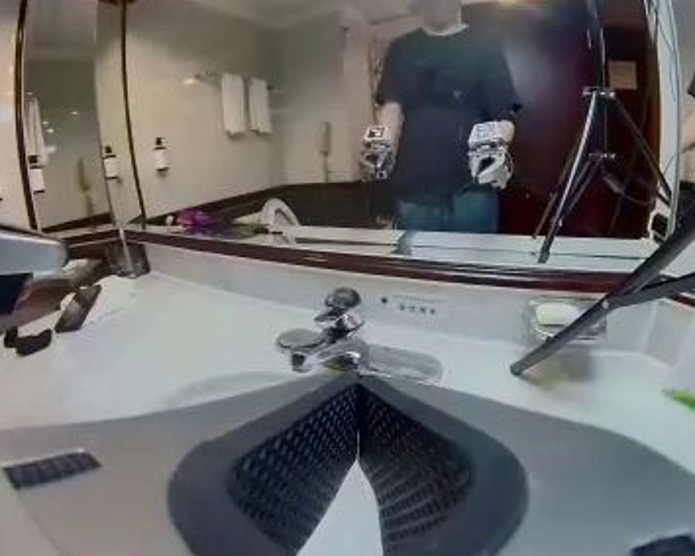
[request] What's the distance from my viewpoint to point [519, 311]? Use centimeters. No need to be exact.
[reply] 39cm
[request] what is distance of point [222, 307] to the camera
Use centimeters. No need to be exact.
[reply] 63cm
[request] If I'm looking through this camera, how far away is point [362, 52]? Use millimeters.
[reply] 1706mm
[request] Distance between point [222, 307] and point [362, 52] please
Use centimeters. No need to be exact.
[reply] 200cm
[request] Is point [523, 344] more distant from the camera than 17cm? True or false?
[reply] True
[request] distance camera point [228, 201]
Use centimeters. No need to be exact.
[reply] 169cm
